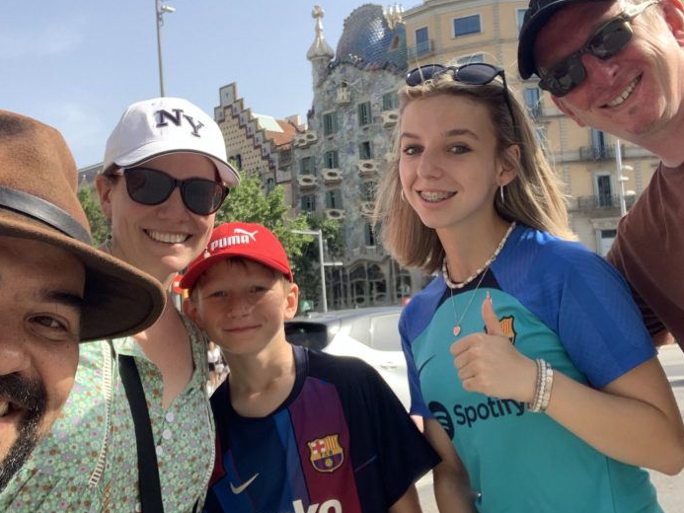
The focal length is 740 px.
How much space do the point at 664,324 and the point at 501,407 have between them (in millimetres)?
610

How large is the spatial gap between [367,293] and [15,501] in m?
46.8

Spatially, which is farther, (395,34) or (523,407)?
(395,34)

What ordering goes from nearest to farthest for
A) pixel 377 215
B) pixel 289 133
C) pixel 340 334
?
pixel 377 215
pixel 340 334
pixel 289 133

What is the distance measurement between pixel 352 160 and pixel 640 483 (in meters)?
47.1

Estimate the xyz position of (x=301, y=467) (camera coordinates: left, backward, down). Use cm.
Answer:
(12, -226, 64)

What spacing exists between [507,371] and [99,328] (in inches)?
39.9

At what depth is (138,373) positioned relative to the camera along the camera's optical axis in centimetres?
200

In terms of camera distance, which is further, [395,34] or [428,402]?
[395,34]

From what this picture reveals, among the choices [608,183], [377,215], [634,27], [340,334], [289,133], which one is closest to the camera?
[634,27]

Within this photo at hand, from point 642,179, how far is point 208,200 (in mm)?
43566

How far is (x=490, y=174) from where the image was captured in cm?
231

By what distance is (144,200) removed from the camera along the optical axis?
2.30 meters

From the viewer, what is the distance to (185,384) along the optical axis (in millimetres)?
2187

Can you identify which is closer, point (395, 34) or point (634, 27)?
point (634, 27)

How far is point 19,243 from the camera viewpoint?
142 centimetres

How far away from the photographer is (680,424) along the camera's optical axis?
1.96 meters

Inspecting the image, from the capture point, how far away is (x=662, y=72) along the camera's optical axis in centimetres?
211

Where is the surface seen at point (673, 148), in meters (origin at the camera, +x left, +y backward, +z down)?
(-0.96, -2.14, -0.31)

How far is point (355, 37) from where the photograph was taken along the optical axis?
48975mm

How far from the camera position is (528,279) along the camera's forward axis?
2.10 metres

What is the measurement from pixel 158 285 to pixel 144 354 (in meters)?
0.52

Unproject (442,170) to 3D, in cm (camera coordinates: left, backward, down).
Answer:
(-31, -227, -27)
